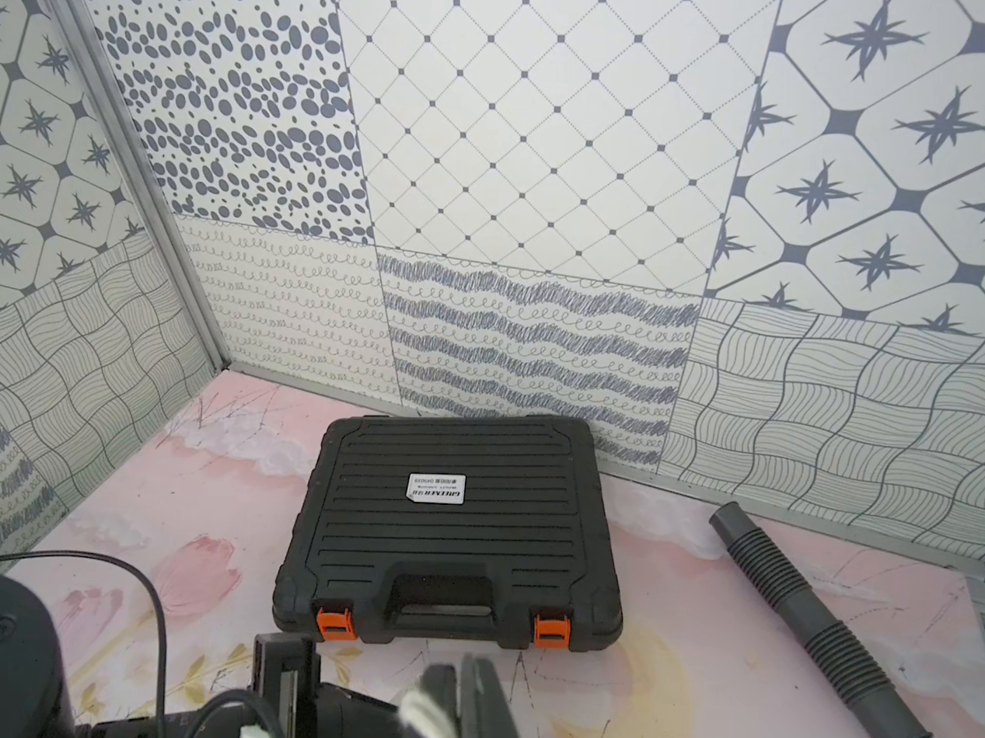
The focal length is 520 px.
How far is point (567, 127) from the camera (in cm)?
52.3
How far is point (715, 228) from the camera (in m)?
0.522
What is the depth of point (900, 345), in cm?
51.7
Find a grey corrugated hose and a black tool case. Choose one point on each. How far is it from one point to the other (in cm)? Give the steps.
Grey corrugated hose: pixel (847, 647), depth ≈ 50.9 cm
Black tool case: pixel (450, 534), depth ≈ 59.0 cm
Difference in the image plane ≈ 39.7 cm
Depth difference = 59.0 - 50.9 = 8.1 cm
Distance = sqrt(difference in the image plane^2 + depth difference^2) = sqrt(39.7^2 + 8.1^2) = 40.5 cm
